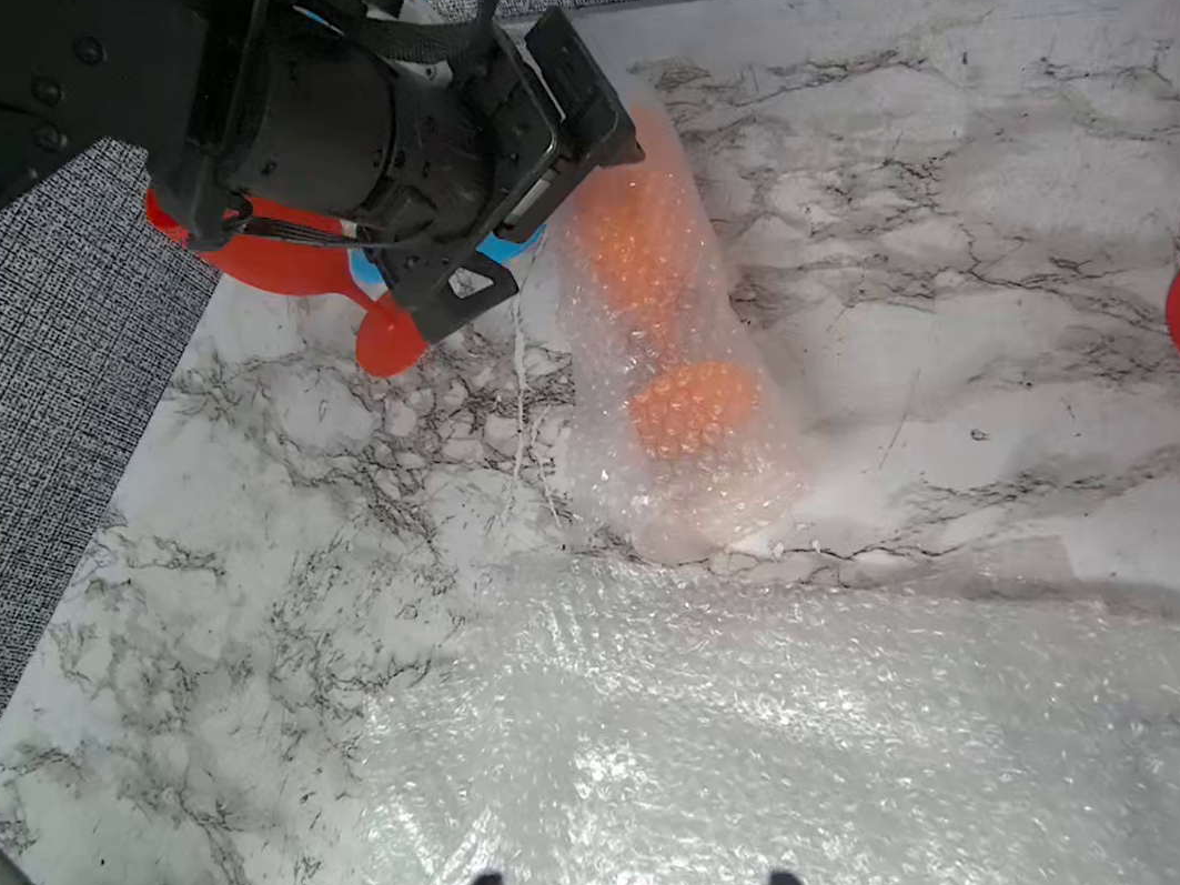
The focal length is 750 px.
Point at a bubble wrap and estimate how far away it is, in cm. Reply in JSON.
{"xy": [673, 736], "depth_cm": 37.0}
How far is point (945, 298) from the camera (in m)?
0.39
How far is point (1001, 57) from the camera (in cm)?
42.8
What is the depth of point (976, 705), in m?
0.32
